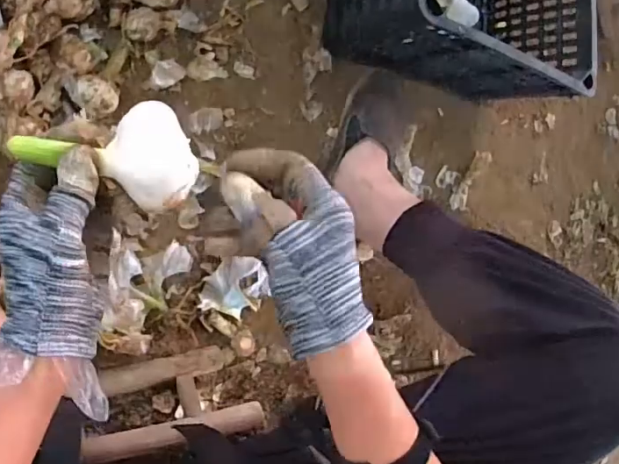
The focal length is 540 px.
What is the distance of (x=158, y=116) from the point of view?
28.8 cm

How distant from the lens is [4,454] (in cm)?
25.0

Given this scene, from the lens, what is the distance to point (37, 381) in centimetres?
25.8

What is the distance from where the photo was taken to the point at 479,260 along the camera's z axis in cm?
53.9

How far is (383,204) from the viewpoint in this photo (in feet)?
1.973

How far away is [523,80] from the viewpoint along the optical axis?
0.642 m

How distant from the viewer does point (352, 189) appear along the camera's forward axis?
63.8 centimetres

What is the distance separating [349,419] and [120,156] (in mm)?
213

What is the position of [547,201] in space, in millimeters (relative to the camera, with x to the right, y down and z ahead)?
(440, -56, 914)

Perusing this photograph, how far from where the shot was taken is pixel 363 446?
1.089 feet

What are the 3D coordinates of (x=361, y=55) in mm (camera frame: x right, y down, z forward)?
(76, -224, 672)

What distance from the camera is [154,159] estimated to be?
0.922 feet

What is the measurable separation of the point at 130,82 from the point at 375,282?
0.437 metres

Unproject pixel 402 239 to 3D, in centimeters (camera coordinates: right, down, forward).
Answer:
(10.3, 0.8, 59.0)
